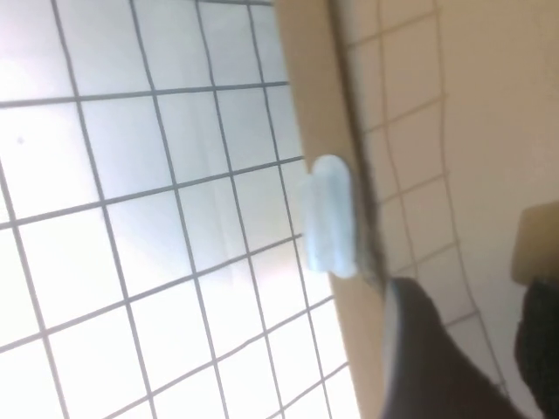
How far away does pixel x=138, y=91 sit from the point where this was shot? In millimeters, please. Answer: 272 mm.
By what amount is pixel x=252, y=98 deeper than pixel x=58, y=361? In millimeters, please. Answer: 91 mm.
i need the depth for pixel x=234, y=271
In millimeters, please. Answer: 306 mm.
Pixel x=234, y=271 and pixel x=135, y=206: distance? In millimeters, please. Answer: 72 mm.
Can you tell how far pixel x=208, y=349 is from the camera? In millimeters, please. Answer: 290 mm.
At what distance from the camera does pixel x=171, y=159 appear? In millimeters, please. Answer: 283 mm.
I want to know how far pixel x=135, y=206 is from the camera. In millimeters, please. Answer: 266 mm.
